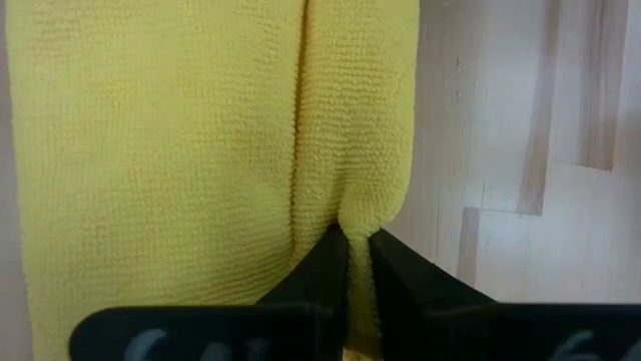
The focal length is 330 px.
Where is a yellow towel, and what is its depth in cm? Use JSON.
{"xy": [212, 111], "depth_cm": 9.5}
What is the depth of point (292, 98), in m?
0.104
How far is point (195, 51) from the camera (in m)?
0.095
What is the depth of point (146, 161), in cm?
9.1
